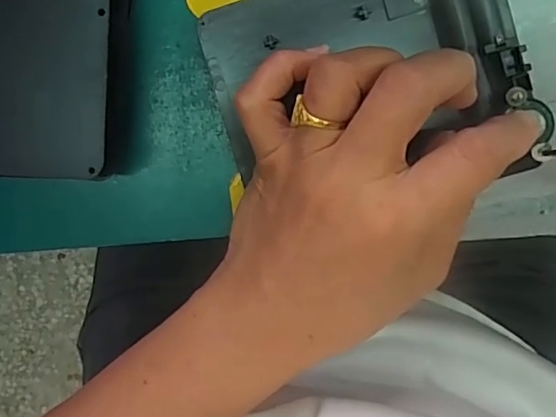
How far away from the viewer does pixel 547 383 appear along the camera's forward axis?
0.35 metres

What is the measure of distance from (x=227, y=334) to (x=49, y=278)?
0.88 meters

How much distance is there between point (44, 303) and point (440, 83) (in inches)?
39.30

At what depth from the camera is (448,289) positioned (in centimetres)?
40.7

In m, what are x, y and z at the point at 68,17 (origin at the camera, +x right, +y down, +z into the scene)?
(-0.083, -0.076, 0.193)

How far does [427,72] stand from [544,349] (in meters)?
0.30

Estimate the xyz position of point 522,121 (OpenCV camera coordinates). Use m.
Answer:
(0.094, -0.035, 0.217)

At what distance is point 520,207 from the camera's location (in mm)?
255

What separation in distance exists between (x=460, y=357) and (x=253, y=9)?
23.2 centimetres

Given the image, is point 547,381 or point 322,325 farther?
point 547,381

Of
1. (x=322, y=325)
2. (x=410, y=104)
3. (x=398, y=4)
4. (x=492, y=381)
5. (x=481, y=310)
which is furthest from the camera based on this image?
(x=481, y=310)

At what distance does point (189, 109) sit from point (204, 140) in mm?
16

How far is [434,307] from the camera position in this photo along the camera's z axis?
38.8cm

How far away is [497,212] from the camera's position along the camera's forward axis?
0.842 ft

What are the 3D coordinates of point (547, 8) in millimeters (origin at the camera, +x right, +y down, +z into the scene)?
(117, -89, 242)

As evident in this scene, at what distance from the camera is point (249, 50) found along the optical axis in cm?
23.6

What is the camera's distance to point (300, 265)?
203 mm

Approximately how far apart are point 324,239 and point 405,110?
53mm

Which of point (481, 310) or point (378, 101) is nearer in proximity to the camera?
point (378, 101)

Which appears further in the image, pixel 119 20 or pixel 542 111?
pixel 542 111

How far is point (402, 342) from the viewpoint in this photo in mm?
326

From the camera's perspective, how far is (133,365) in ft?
0.78

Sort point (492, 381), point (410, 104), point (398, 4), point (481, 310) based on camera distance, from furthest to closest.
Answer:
point (481, 310), point (492, 381), point (398, 4), point (410, 104)
